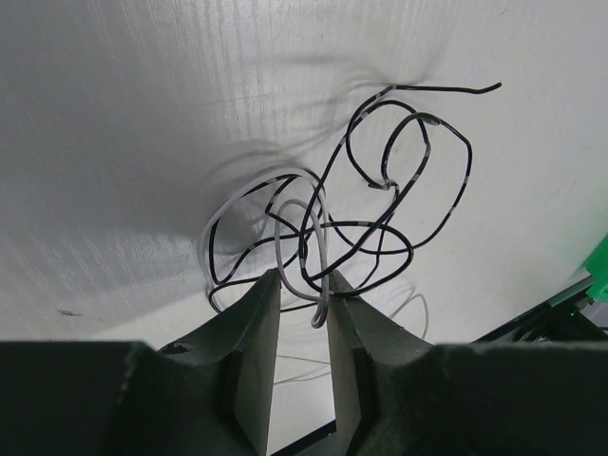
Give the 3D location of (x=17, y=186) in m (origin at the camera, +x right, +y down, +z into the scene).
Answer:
(-0.071, -0.012, 0.091)

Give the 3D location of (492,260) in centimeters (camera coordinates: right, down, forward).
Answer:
(14.6, 2.1, 28.9)

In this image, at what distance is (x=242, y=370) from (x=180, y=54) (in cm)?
7.4

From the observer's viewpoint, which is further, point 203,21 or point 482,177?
point 482,177

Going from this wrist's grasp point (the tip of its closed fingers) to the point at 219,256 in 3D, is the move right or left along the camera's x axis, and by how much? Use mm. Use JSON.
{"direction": "left", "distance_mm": 31}

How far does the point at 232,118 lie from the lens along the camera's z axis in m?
0.107

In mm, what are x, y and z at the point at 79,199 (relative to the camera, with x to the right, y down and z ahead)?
(-61, -9, 100)

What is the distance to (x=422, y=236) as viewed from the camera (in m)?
0.207

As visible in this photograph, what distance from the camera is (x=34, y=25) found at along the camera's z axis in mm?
73

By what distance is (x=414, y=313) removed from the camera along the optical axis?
28.1cm

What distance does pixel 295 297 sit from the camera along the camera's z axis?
0.607 feet

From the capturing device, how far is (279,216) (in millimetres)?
141

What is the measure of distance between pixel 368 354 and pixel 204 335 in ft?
0.121

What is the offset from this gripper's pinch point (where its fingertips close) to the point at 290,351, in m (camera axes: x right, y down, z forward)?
(-0.008, 0.053, 0.071)

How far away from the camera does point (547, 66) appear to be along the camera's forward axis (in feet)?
0.532

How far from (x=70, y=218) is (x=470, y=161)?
16.8cm

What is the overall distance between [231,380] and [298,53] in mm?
87

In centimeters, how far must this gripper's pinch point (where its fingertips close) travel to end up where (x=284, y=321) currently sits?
5.5

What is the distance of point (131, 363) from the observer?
0.109ft

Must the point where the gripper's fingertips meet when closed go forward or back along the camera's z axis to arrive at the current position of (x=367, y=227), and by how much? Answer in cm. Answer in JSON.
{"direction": "forward", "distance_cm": 2.4}

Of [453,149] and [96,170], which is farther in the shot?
[453,149]

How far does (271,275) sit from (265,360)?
0.038m

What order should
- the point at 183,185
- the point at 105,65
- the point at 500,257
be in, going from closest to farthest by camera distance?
the point at 105,65 → the point at 183,185 → the point at 500,257

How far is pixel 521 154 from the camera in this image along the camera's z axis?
20.2 cm

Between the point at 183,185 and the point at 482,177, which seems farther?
the point at 482,177

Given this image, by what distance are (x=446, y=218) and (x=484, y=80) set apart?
0.263 ft

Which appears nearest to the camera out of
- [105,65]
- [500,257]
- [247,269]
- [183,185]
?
[105,65]
